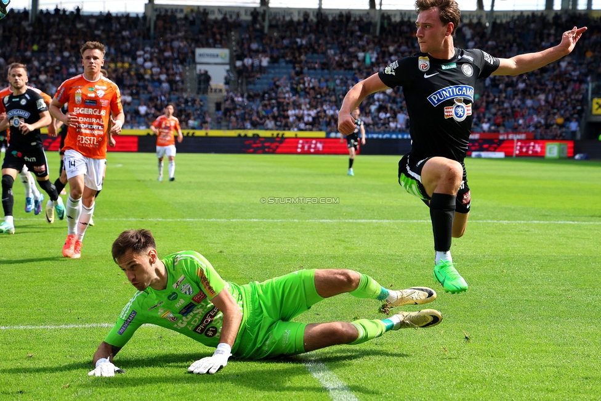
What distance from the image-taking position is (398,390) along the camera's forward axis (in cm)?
371

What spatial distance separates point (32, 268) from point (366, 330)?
4.50 m

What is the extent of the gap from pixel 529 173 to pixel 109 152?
2222cm

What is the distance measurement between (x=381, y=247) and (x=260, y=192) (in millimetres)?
8009

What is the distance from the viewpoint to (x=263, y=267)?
7336 millimetres

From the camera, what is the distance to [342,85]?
149 ft

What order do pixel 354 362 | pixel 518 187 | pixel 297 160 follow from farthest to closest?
1. pixel 297 160
2. pixel 518 187
3. pixel 354 362

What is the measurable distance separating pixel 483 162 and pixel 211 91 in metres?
20.9

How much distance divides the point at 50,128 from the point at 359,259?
499cm

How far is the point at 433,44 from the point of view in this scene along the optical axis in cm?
519

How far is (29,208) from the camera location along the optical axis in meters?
11.7

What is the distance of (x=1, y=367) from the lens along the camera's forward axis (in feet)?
13.4

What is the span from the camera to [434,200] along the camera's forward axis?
490 cm

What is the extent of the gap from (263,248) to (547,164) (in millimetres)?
26589

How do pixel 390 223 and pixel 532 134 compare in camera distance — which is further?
pixel 532 134

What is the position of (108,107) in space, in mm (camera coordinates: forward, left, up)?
(8172, 2425, 1179)

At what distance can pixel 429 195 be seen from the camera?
517 centimetres

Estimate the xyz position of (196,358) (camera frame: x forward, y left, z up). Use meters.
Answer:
(4.39, 0.71, -1.07)

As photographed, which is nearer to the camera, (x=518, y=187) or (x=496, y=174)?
(x=518, y=187)

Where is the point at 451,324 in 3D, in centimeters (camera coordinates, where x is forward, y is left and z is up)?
(518, -121, -99)

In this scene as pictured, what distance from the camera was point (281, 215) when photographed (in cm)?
1223

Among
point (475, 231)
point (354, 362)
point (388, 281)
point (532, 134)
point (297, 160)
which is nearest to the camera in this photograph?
point (354, 362)

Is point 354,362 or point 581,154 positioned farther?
point 581,154
